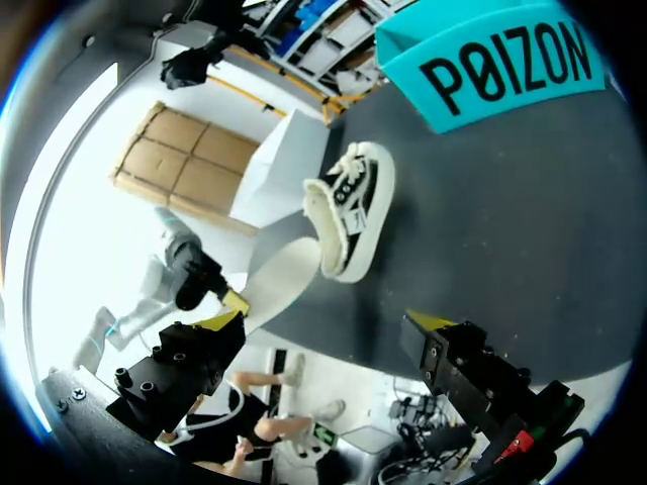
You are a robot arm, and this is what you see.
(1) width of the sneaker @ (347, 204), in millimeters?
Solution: I'd say 137 millimeters.
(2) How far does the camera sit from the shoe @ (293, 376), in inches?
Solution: The camera is 55.9 inches from the shoe @ (293, 376).
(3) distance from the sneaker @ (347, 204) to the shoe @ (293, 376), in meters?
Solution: My estimate is 1.602 meters.
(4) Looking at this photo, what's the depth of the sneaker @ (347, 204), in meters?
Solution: It's roughly 0.312 meters from the lens.
